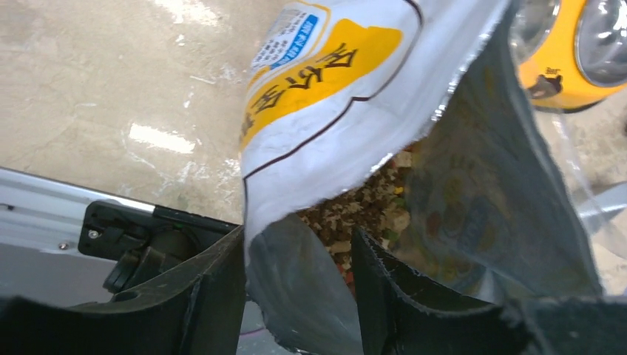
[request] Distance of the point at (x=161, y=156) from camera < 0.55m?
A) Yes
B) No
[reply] A
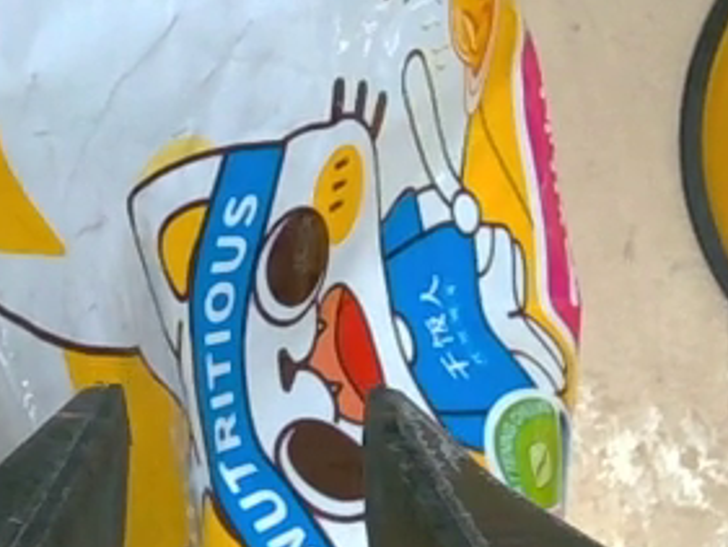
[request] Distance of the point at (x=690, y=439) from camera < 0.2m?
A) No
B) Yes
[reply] A
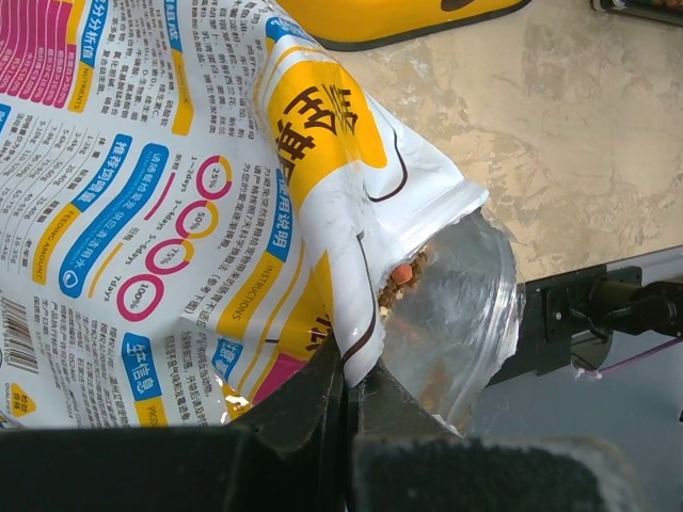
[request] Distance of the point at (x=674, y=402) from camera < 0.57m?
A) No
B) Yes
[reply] A
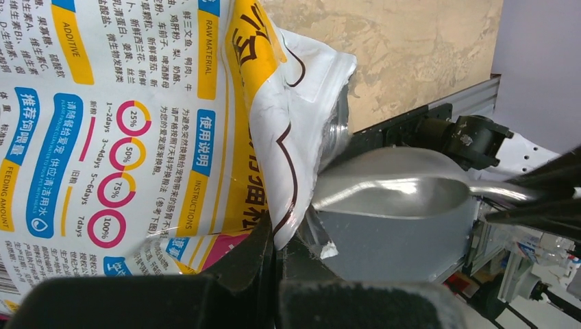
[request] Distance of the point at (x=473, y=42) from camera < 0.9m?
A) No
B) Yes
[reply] B
